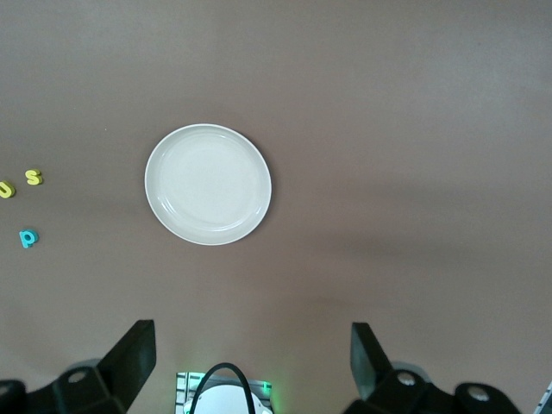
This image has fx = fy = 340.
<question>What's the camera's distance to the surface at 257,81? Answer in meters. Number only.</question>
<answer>0.497</answer>
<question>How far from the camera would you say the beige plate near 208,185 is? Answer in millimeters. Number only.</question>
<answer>547</answer>
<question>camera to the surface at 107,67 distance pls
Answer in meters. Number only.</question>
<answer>0.491</answer>
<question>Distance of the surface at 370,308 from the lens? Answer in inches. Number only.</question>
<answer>24.8</answer>
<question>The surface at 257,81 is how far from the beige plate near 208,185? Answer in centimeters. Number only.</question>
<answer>18.0</answer>
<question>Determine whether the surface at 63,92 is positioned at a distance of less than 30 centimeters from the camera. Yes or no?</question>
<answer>No.</answer>
